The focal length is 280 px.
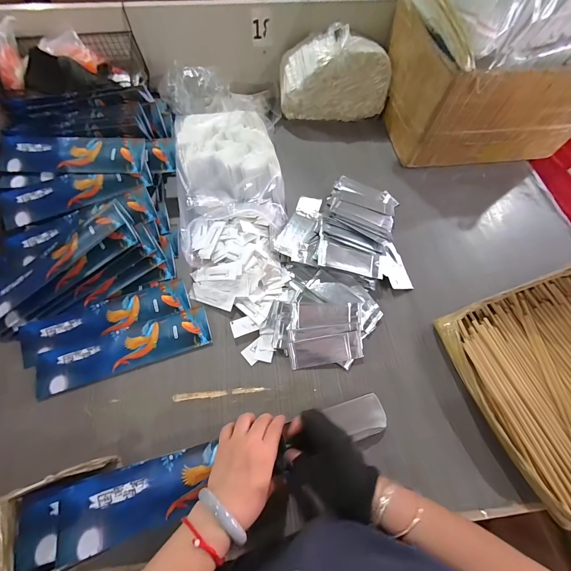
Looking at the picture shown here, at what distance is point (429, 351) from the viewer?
493mm

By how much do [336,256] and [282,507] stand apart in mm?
398

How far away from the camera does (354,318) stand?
0.480m

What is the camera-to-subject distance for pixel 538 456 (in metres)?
0.387

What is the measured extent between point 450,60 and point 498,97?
0.432 feet

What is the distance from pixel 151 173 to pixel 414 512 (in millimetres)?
681

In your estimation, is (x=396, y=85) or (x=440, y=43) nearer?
(x=440, y=43)

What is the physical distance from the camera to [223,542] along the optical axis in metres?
0.273

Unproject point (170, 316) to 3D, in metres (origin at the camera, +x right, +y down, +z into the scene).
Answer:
(-0.204, 0.055, 0.494)

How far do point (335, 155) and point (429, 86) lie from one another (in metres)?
0.225

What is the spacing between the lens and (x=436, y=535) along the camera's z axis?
29.3cm

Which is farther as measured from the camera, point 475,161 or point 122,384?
point 475,161

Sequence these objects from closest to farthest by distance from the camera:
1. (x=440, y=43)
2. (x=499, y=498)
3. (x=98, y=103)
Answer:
(x=499, y=498), (x=440, y=43), (x=98, y=103)

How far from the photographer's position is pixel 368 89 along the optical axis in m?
0.685

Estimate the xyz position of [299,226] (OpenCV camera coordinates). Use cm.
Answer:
(2.8, -11.6, 54.5)

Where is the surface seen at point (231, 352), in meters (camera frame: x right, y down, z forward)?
(-0.093, 0.116, 0.477)

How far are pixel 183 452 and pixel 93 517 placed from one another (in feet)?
0.369

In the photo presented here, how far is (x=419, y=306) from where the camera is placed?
0.532m

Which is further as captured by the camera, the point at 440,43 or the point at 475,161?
the point at 475,161

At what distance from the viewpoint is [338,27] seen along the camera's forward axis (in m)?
0.624

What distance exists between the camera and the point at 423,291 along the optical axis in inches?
21.32

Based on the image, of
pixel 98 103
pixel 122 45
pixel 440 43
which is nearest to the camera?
pixel 440 43

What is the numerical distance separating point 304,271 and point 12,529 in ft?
1.722
